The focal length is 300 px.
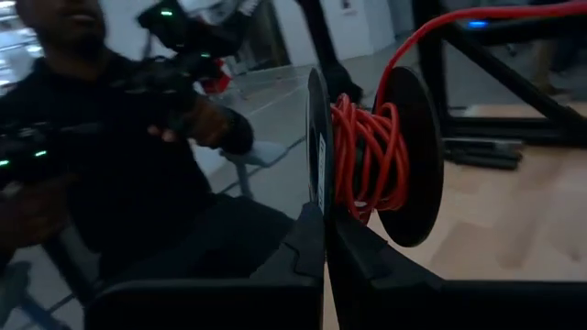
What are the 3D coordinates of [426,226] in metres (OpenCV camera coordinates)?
(0.050, 0.023, 0.112)

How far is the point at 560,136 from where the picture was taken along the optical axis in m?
0.472

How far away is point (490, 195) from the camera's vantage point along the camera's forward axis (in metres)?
0.430

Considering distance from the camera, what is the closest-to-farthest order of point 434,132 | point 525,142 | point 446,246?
point 434,132, point 446,246, point 525,142

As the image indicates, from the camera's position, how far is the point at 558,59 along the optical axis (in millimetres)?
2365

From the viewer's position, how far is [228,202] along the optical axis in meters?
0.844

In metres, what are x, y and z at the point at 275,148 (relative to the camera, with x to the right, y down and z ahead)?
(-0.056, -0.051, 0.827)

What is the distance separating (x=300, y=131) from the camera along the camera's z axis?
293.5cm

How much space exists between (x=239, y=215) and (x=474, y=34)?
824 millimetres

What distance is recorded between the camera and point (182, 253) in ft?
2.244

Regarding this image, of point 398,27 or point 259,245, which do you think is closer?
point 259,245

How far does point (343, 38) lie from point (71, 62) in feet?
16.269

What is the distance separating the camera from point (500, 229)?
37.3cm

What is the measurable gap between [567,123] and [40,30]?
3.018 feet

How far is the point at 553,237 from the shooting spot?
341 mm

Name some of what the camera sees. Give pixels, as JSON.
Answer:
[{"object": "red cord", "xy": [367, 155]}, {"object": "person", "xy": [110, 137]}]

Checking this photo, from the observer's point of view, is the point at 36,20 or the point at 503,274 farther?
the point at 36,20

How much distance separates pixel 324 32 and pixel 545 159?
1.623ft
